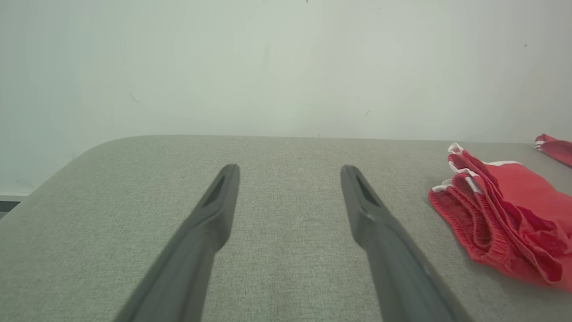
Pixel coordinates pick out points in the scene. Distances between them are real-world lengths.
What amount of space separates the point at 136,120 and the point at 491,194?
27.68 inches

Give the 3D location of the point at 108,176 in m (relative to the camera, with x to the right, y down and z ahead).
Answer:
(-0.246, 0.022, 0.336)

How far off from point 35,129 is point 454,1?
1.063 metres

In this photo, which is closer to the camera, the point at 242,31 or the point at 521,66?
the point at 242,31

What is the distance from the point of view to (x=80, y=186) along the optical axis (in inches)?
12.47

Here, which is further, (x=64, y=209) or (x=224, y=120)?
(x=224, y=120)

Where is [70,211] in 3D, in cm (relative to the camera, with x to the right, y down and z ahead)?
(-25.0, 5.8, 27.6)

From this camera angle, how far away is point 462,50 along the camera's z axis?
2.009ft

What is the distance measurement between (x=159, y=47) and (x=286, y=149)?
0.390 meters

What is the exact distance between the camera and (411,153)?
435 millimetres

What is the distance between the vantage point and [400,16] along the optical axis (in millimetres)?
568

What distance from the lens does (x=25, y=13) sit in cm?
49.0

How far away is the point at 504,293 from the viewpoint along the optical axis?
215 mm

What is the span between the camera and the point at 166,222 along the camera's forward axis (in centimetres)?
26.1

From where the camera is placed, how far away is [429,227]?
0.272 meters

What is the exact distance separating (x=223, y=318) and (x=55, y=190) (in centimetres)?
29.7

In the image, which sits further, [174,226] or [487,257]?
[174,226]

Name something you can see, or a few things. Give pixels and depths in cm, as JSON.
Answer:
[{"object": "garment", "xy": [520, 216], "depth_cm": 22.4}]
